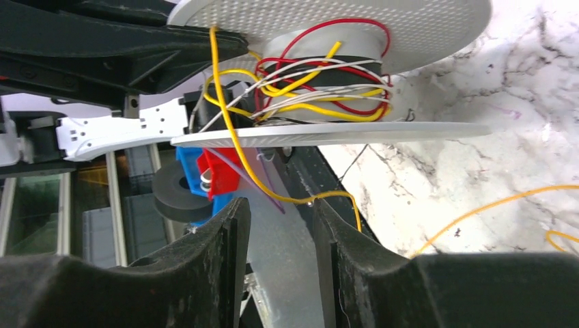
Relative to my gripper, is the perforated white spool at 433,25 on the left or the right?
right
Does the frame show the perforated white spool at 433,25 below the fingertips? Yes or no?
no
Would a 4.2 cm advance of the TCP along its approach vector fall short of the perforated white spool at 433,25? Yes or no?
yes
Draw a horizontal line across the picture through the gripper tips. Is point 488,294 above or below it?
below
